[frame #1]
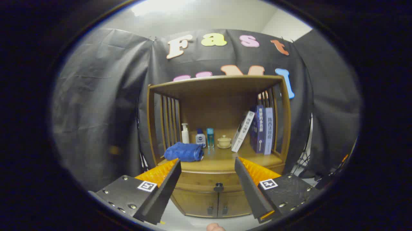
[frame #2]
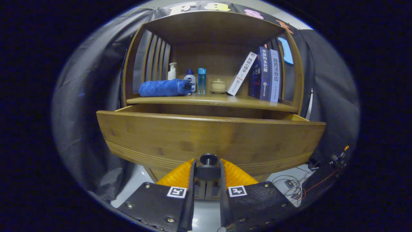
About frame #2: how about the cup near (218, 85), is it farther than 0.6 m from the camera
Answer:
No.
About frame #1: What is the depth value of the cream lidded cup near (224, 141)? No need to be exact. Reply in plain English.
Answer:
0.59 m or so.
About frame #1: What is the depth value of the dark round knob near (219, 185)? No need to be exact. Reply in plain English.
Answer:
Roughly 0.32 m.
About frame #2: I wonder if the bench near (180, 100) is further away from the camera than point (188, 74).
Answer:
No.
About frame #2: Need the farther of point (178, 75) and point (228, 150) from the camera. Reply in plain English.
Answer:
I'd go with point (178, 75).
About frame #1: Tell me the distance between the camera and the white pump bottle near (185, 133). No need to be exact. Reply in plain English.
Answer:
The camera is 0.64 m from the white pump bottle near (185, 133).
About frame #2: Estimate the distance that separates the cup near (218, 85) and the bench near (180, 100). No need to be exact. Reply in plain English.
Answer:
Roughly 0.27 m in a straight line.
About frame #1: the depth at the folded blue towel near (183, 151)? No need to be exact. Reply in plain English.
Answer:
I'd estimate 0.43 m.
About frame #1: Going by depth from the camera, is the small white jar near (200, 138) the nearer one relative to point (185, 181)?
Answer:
No.
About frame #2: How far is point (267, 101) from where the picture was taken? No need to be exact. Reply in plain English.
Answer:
About 0.33 m from the camera.
